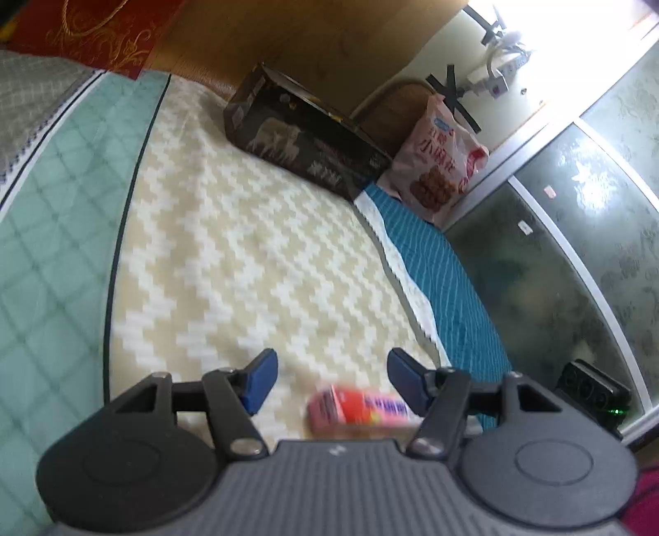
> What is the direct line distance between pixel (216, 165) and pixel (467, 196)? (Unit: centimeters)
Roughly 68.9 centimeters
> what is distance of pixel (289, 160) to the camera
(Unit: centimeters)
Roughly 33.2 centimeters
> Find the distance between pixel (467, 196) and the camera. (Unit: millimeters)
Roughly 742 millimeters
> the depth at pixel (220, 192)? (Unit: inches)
Roughly 8.7 inches
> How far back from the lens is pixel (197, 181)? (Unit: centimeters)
Roughly 20.6 centimeters
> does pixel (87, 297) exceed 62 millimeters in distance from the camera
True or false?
True
